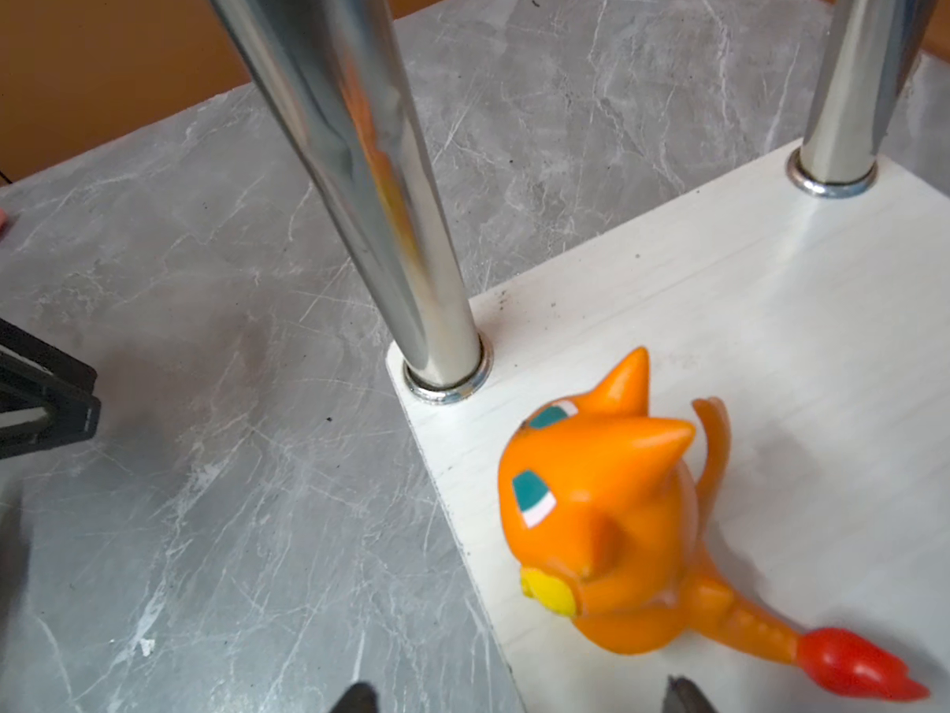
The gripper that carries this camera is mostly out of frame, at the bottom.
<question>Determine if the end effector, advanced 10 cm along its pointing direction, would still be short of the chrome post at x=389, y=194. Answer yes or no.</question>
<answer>No.</answer>
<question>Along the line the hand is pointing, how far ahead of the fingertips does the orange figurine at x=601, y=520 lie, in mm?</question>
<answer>7 mm.</answer>
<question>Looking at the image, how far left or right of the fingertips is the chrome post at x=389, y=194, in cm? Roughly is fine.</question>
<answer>3 cm to the left.</answer>
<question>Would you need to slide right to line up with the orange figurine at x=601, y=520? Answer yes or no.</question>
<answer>Yes.</answer>
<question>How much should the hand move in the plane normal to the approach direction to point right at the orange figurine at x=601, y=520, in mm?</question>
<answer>14 mm to the right / 33 mm up.</answer>
